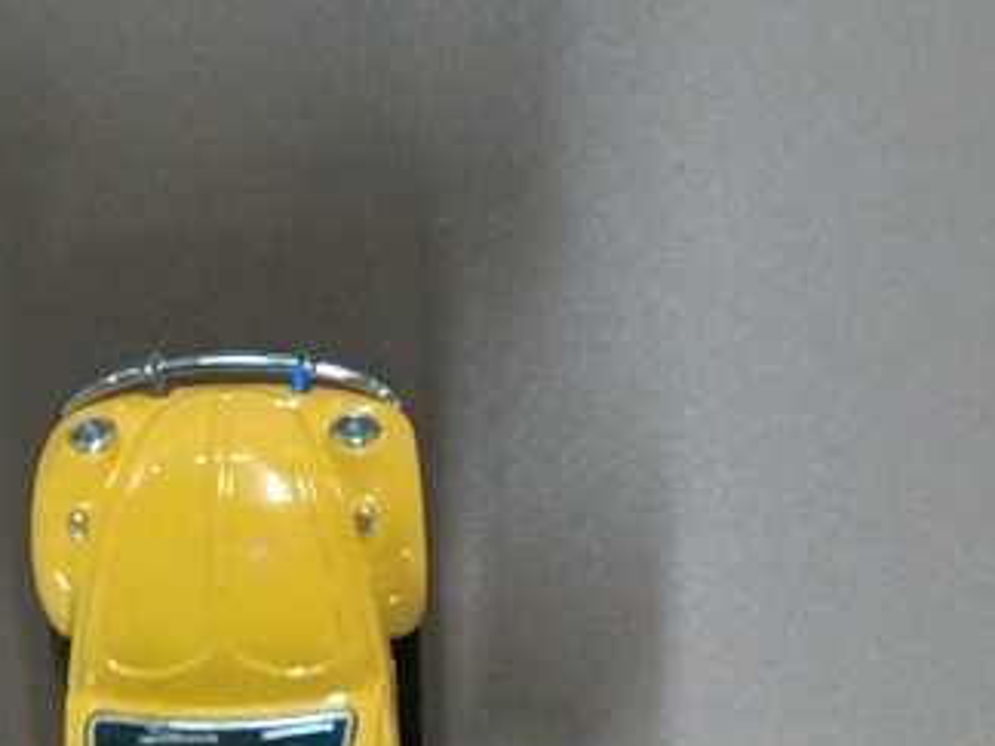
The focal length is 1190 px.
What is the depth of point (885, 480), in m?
0.155
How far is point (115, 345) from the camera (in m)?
0.154
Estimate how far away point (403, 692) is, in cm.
15.6
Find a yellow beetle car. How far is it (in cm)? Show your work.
Pixel: (231, 505)
Opposite edges: (66, 739), (400, 739)
Apparent span = 400 - 66 = 334 px
Physical span: about 3.6 cm
Distance = focal length * physical span / apparent span = 1190 * 3.6 / 334 = 12.8 cm
